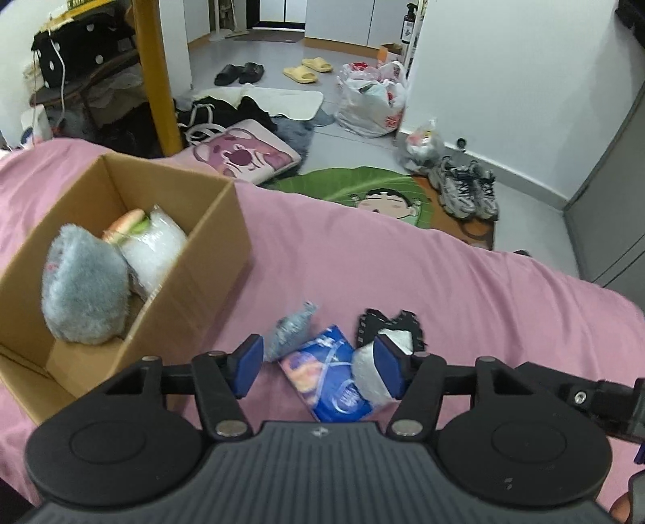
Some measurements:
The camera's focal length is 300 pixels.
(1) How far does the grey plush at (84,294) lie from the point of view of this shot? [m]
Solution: 0.16
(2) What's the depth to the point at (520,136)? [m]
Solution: 0.92
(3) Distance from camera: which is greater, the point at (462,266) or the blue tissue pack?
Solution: point at (462,266)
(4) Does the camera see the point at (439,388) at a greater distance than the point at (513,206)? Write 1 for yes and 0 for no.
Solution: 0
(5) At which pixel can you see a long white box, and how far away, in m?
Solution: not in view
